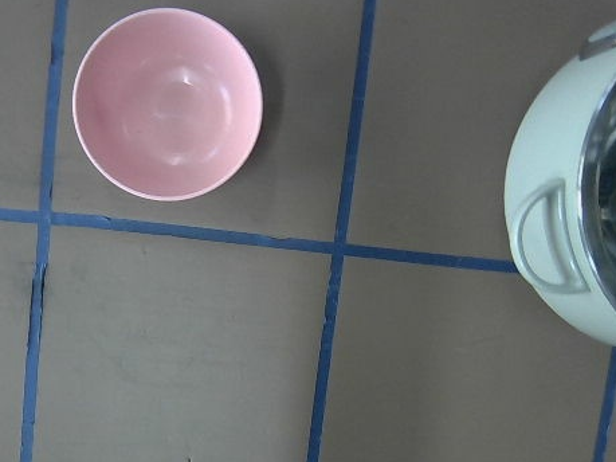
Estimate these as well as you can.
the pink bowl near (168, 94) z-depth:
19.1 inches
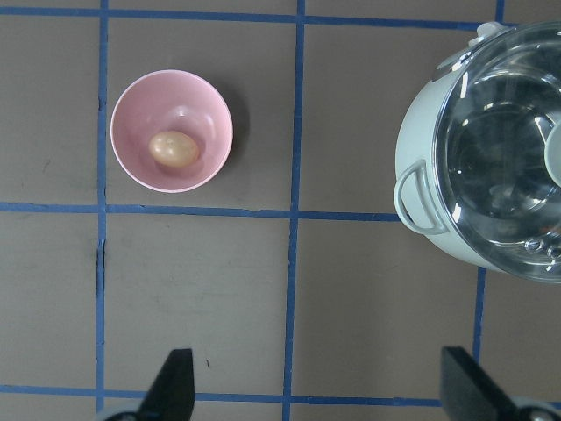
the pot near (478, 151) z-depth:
18.0 inches
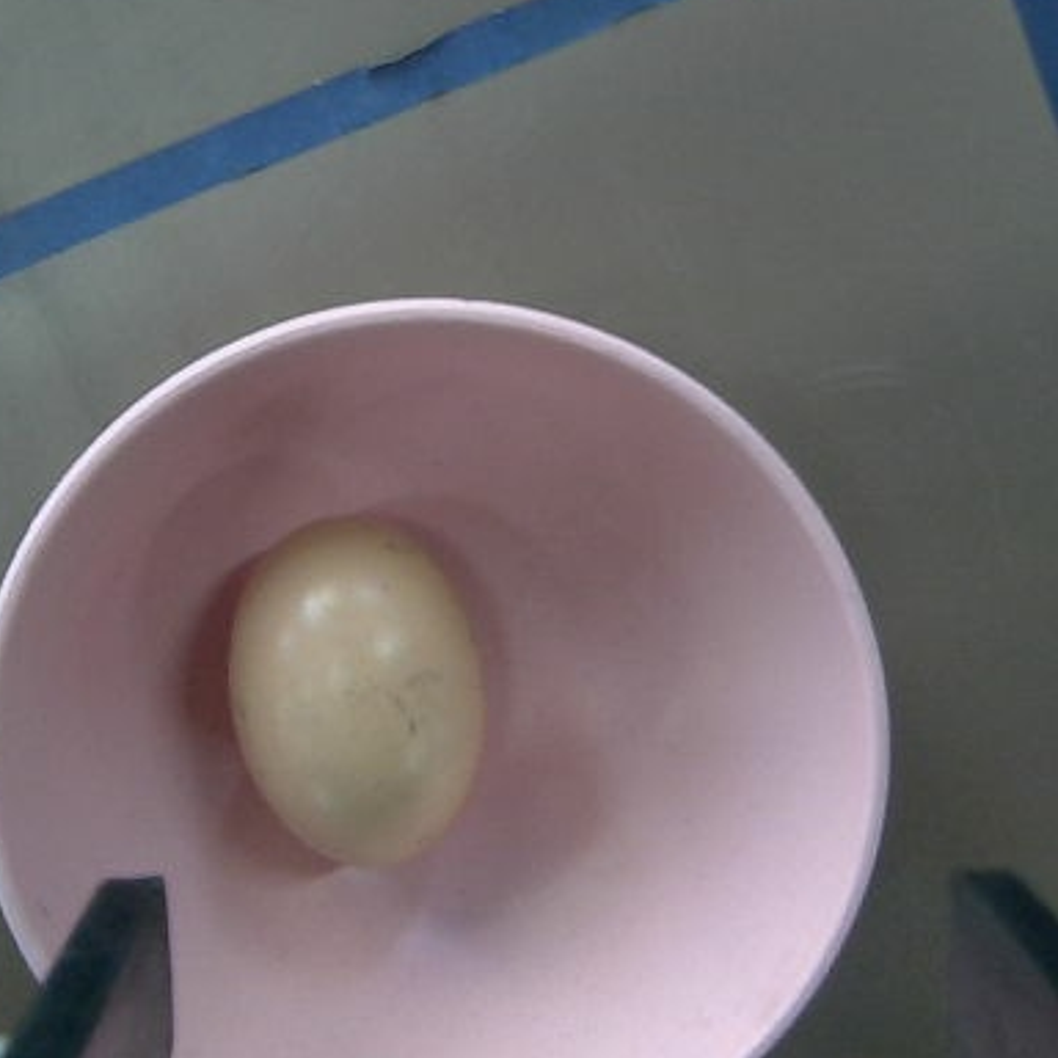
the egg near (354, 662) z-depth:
8.4 inches
